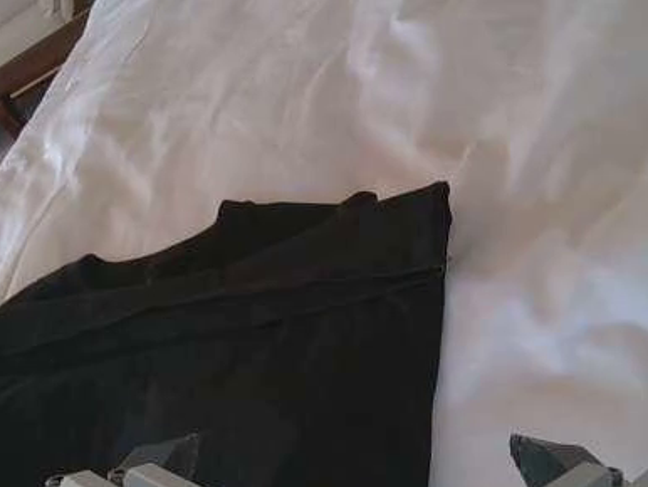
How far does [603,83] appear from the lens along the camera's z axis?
0.430 metres

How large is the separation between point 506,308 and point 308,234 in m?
0.152

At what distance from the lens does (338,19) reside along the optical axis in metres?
0.698

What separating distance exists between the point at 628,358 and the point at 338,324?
160 mm

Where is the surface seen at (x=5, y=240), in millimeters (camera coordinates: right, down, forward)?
(-385, -2, 793)

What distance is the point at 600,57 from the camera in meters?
0.447

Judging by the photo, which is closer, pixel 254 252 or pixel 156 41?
pixel 254 252

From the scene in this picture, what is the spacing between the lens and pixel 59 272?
2.015ft

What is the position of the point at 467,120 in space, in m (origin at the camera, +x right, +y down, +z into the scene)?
(0.104, -0.089, 0.485)

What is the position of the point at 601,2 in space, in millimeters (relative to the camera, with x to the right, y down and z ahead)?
(200, -173, 486)

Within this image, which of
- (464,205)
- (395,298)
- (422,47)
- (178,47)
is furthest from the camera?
(178,47)

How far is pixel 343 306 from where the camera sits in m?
0.392

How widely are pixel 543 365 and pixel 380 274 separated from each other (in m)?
0.114

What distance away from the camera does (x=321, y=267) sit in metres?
0.414

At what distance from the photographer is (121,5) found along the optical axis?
49.94 inches

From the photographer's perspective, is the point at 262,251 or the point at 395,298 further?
the point at 262,251

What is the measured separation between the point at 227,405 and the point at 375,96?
1.017ft

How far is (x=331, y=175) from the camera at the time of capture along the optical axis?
530 mm

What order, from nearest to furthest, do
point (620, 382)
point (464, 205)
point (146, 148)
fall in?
point (620, 382) → point (464, 205) → point (146, 148)

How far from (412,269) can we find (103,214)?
16.54 inches

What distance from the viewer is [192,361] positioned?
1.380ft

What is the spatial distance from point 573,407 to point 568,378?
14mm

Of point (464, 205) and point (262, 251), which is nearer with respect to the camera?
point (464, 205)
